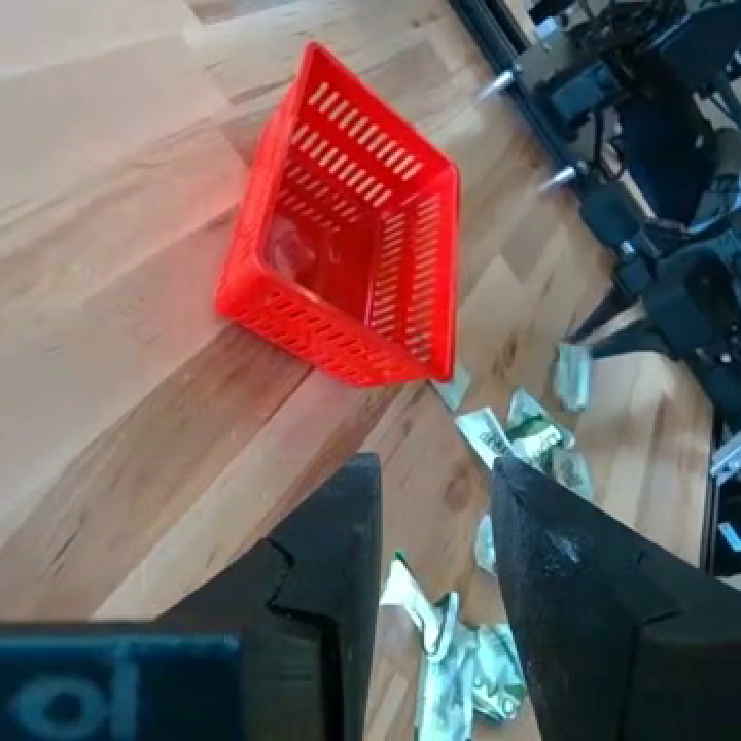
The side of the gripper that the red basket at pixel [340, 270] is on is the left.
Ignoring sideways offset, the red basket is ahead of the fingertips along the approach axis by 27.6 centimeters.
